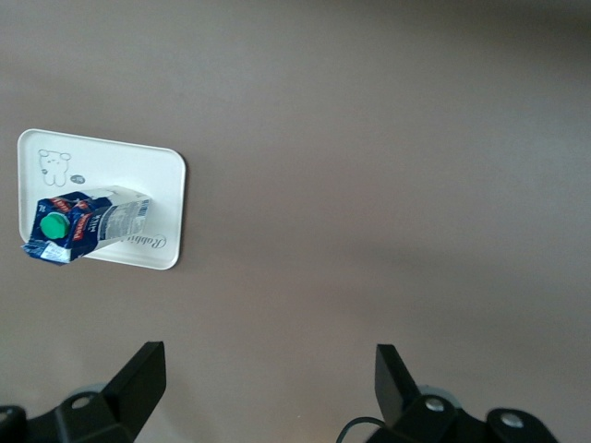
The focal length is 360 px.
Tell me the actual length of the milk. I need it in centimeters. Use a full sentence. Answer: In the real world, the longest dimension of the milk is about 19.2 centimetres.
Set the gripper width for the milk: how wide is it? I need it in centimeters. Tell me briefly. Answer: The width of the milk is 9.0 centimetres.
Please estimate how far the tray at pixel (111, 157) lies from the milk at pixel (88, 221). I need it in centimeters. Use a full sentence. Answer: The direct distance between the tray and the milk works out to 18.8 centimetres.
